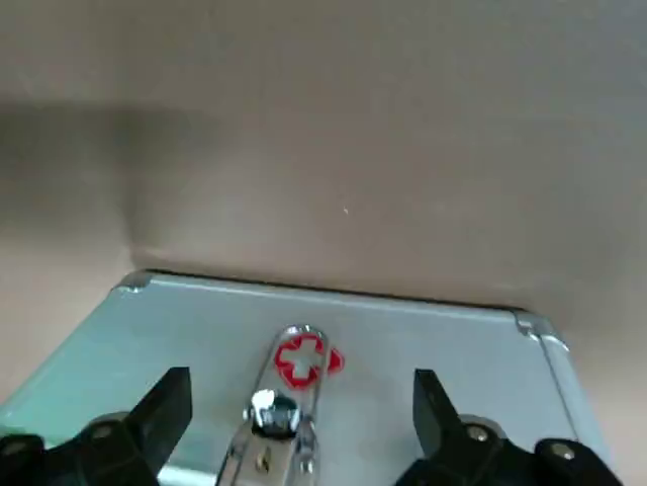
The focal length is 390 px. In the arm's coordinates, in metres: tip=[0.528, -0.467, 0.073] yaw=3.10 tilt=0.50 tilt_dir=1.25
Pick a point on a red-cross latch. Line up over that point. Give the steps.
Red-cross latch: pixel (307, 360)
Where the gripper would land: (304, 375)
Error right in the image ≈ -0.003 m
Error up in the image ≈ -0.010 m (measured in the arm's xy plane; from this camera angle, the point appears above the landing spot)
Image right, in the arm's axes = (cos(yaw), sin(yaw)) = (cos(3.10), sin(3.10)) = (-0.999, 0.042)
Image up, in the arm's axes = (-sin(yaw), cos(yaw)) = (-0.042, -0.999)
Move = error right × image right + error up × image up = -0.003 × (-0.999, 0.042) + (-0.010) × (-0.042, -0.999) = (0.003, 0.010) m
Target = tip + move = (0.528, -0.467) + (0.003, 0.010) = (0.531, -0.457) m
Distance to move = √(0.003² + 0.010²) = 0.010 m
Already lined up (within 0.02 m)? 0.010 < 0.02, so yes
